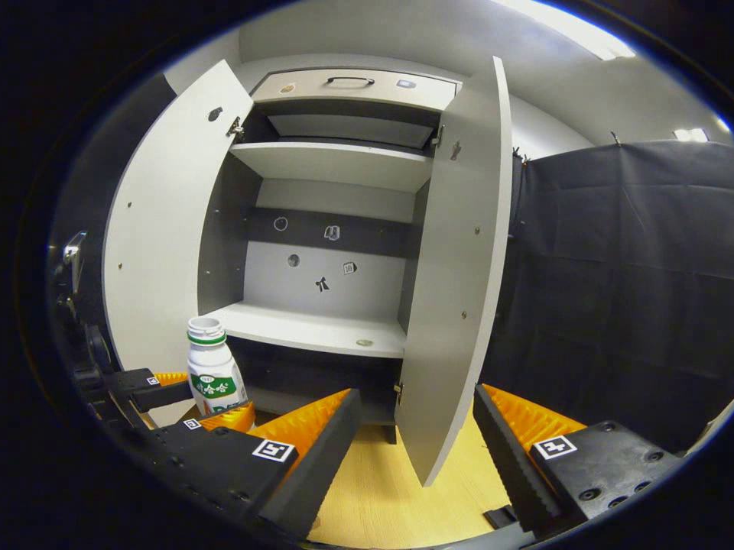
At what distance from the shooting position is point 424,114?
454 millimetres

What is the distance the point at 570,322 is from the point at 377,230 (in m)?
0.864

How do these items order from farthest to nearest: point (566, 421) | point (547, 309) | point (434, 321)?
point (547, 309), point (434, 321), point (566, 421)

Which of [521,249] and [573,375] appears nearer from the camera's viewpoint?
[573,375]

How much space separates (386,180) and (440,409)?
0.599 m

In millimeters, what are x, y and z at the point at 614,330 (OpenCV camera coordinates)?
(872, 228, 515)

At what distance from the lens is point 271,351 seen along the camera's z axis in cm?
72.7

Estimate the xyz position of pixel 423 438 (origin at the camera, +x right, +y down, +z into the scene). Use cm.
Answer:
(7.4, 29.2, 29.5)

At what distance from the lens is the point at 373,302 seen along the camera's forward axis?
2.313 ft

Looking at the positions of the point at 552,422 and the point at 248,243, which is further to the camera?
the point at 248,243

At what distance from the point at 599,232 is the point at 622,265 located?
0.196 m

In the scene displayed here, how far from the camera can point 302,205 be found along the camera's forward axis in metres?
0.677

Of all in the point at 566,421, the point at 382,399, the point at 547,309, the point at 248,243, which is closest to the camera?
the point at 566,421

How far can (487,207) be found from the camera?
0.702ft

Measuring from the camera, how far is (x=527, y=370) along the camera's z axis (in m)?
0.870

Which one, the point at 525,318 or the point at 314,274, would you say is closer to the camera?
the point at 314,274

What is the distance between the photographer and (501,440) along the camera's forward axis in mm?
71

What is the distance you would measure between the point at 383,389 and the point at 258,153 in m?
0.775

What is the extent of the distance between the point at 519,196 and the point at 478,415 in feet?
4.522

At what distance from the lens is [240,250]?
63.8 centimetres

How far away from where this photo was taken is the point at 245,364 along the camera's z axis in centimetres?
64.8

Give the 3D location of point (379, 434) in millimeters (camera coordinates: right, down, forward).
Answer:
(12, 521, 569)

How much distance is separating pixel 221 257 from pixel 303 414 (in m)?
0.560
